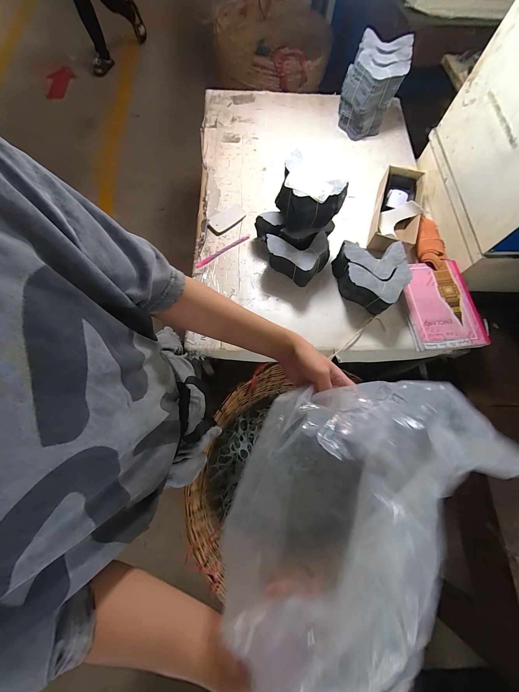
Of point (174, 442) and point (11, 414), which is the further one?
point (174, 442)

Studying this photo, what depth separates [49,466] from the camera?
0.672 ft

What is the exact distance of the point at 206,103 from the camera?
969 mm

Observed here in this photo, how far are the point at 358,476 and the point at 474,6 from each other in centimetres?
239.0

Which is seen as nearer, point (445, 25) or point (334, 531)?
point (334, 531)

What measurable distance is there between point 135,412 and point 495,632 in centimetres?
111.2

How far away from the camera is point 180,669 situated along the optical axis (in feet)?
0.983

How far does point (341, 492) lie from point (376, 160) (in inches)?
41.02

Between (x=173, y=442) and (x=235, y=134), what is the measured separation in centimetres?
103.9

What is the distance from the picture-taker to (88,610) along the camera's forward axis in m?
0.290

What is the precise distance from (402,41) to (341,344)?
96.4 cm

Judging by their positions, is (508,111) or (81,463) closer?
(81,463)

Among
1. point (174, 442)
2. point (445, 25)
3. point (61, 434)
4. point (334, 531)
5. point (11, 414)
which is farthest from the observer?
point (445, 25)

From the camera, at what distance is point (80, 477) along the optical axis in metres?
0.232

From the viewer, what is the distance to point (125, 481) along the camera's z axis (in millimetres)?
317

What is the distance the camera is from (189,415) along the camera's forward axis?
488 mm

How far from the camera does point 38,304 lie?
0.680 feet

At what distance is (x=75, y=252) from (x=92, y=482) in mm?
220

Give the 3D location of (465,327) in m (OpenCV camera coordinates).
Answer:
(0.520, -0.046, 0.650)

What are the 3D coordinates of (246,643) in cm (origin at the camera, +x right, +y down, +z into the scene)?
(-1.3, 29.4, 25.5)

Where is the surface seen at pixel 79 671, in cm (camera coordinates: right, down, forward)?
(-78.4, 141.6, 112.5)

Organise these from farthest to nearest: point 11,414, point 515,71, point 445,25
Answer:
1. point 445,25
2. point 515,71
3. point 11,414

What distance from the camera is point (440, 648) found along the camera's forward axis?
1.124 meters
